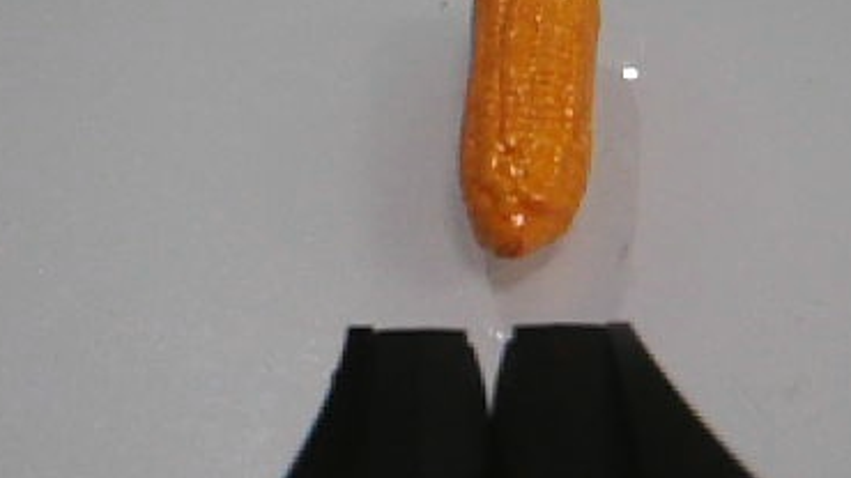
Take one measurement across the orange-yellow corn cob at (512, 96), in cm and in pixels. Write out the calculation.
Real size ≈ 3.7 cm
Endpoints: (468, 94), (592, 102)
Apparent size = √((592 - 468)² + (102 - 94)²) = 124 px
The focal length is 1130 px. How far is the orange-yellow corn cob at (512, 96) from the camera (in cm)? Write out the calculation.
Depth = focal length · real size / apparent size = 1130 · 3.7 / 124 = 33.7 cm
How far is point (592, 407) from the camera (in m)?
0.097
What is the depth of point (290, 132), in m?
0.388
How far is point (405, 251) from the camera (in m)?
0.339
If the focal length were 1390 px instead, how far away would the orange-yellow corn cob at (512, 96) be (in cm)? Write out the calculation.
Depth = focal length · real size / apparent size = 1390 · 3.7 / 124 = 41.5 cm
